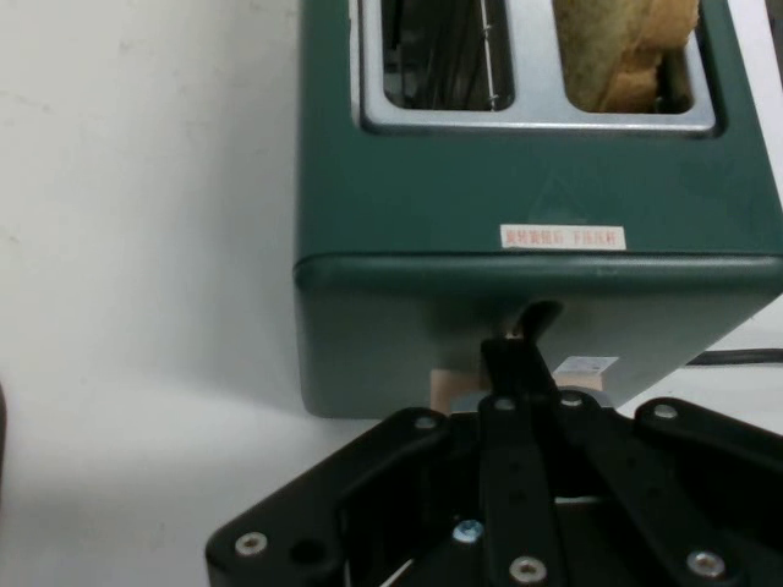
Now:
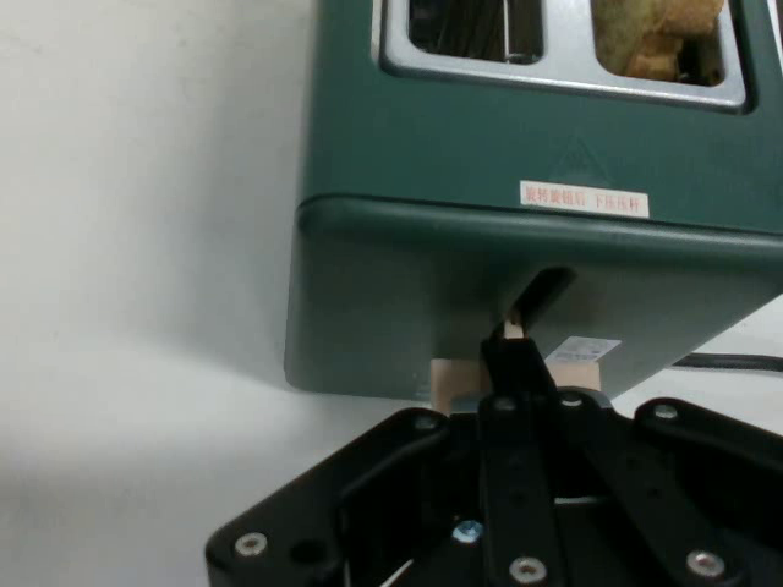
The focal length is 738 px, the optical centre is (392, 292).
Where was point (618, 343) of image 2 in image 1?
[616, 359]
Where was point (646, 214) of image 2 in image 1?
[623, 246]
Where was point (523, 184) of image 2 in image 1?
[503, 227]
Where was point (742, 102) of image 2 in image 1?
[712, 125]
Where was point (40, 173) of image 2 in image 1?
[58, 227]
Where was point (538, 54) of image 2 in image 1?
[512, 98]
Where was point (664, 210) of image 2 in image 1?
[640, 241]
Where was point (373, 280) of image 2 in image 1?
[372, 324]
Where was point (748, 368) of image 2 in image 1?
[756, 362]
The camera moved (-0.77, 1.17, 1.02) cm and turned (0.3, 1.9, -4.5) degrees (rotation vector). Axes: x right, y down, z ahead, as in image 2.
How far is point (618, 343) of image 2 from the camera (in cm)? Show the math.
Match in image 1: (616, 359)
Lens distortion: small
Corrected for the turn = (616, 359) rotated by (-0.3, -1.9, 4.5) degrees = (584, 379)
Parallax in y = 379 - 343 = 36 px
Pixels from centre = 379 - 292 = 87 px
Depth = (focal length * move down - pixels from centre * move ahead) / parallax = (738 * 1.17 - 87 * 1.02) / 36 = (863.46 - 88.74) / 36 = 774.72 / 36 = 21.5 cm
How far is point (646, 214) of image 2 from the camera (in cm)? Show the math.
Match in image 1: (623, 246)
Lens distortion: small
Corrected for the turn = (623, 246) rotated by (-0.3, -1.9, 4.5) degrees = (599, 267)
Parallax in y = 267 - 214 = 53 px
Pixels from centre = 267 - 292 = -25 px
Depth = (focal length * move down - pixels from centre * move ahead) / parallax = (738 * 1.17 - (-25) * 1.02) / 53 = (863.46 - (-25.5)) / 53 = 888.96 / 53 = 16.8 cm
